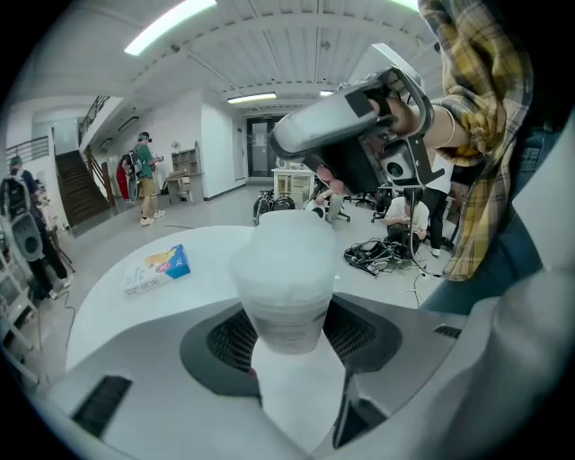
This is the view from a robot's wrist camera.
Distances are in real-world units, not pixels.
Prompt: For the log: distance between point (x=224, y=137) and point (x=369, y=243)?
Response: ~4.2 m.

Prompt: For the log: distance between point (x=200, y=138) and point (x=242, y=119)?
Response: ~2.2 m.

Prompt: For the log: distance between point (x=237, y=201) and point (x=339, y=214)?
Response: ~2.2 m.

Prompt: How far away does point (x=369, y=243) sit from the point where this was shot?
Response: ~1.4 m.

Prompt: Which is more close to camera, point (x=242, y=119) or point (x=237, y=201)?
Response: Point (x=237, y=201).

